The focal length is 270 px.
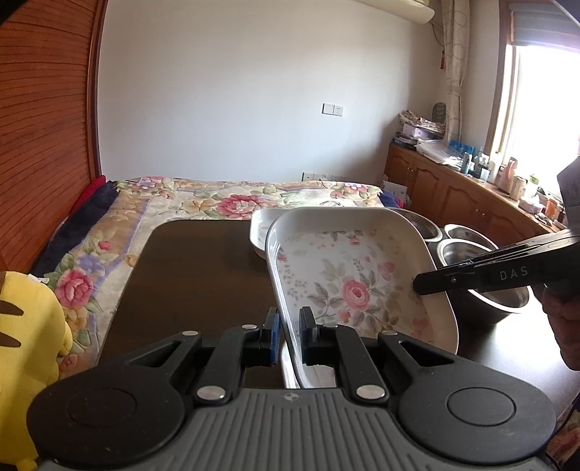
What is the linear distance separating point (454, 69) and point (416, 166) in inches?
35.55

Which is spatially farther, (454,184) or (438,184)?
(438,184)

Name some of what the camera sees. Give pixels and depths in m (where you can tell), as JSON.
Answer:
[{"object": "flowered square plate", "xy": [344, 286], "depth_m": 0.178}, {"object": "yellow plush toy", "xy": [25, 341]}, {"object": "flowery blanket", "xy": [225, 199], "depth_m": 1.140}, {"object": "dark tabletop", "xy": [196, 275], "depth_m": 0.319}]

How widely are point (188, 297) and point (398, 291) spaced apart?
21.9 centimetres

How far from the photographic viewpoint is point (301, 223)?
19.2 centimetres

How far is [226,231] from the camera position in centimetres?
41.6

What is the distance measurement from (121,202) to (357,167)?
1.815 meters

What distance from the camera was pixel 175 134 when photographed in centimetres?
171.5

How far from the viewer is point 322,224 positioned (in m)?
0.194

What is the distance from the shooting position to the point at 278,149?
1.955m

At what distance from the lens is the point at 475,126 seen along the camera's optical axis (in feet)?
4.995

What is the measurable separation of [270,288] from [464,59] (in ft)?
7.559

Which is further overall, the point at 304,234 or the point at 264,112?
the point at 264,112

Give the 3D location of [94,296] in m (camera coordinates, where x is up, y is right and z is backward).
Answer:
(-0.104, -0.484, -0.520)

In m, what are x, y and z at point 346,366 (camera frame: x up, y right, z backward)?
(-0.033, 0.015, -0.073)

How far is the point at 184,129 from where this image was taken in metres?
1.710

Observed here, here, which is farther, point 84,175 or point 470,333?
point 84,175

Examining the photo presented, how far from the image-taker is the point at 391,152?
2.076 meters
